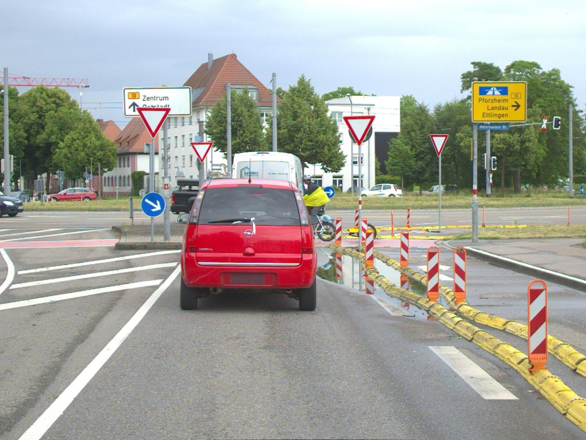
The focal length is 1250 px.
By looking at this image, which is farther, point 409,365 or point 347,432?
point 409,365

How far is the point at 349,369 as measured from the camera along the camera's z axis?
10.5m

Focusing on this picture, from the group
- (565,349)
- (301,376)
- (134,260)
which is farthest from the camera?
(134,260)

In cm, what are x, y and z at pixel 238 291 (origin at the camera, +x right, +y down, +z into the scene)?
(-66, 86, 1532)

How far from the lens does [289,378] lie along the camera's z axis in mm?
9791

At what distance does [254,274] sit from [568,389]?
6335 millimetres

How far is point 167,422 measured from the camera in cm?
792

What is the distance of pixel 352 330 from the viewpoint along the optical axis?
13.5 metres

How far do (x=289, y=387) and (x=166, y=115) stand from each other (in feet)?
69.2

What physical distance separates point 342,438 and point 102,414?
1.70m

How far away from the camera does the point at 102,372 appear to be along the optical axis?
10.2 meters

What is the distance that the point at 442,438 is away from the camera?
7569mm

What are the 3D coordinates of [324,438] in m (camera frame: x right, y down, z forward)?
(0.19, 1.30, 7.53)

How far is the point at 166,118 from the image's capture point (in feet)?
98.1

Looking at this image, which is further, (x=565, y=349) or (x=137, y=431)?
(x=565, y=349)

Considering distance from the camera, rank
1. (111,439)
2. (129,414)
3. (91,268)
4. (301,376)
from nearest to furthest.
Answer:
(111,439)
(129,414)
(301,376)
(91,268)

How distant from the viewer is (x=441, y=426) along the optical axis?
798 centimetres

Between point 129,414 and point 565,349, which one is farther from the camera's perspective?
point 565,349

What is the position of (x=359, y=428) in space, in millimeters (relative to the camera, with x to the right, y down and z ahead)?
(422, 1309, 7929)

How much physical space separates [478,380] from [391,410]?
5.53ft

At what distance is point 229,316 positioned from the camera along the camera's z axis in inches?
574

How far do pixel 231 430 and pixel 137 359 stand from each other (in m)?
3.14

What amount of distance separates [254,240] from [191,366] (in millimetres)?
4470
